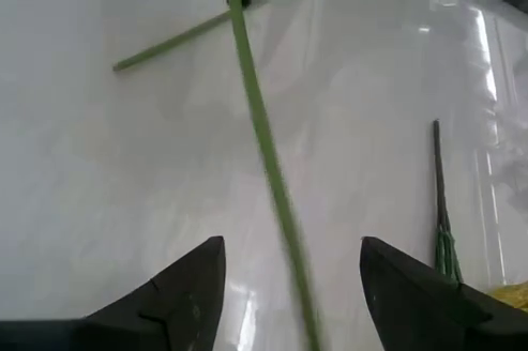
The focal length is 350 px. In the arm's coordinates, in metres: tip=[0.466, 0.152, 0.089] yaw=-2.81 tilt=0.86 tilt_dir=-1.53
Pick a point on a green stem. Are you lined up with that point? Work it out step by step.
Green stem: at (258, 110)
Spot straight below the gripper: (231, 297)
Gap right in the picture ≈ 0.012 m
Gap up in the picture ≈ 0.122 m
Picture right, in the arm's axes = (cos(yaw), sin(yaw)) = (cos(-2.81), sin(-2.81)) = (-0.946, -0.326)
Picture up, in the arm's axes = (-sin(yaw), cos(yaw)) = (0.326, -0.946)
Move = gap right · picture right + gap up · picture up = 0.012 · (-0.946, -0.326) + 0.122 · (0.326, -0.946) = (0.028, -0.119) m
Goal = tip + move = (0.466, 0.152) + (0.028, -0.119) = (0.494, 0.033) m
Distance to move = √(0.028² + (-0.119)²) = 0.122 m
Lined up (within 0.02 m)? 0.122 ≥ 0.02, so no
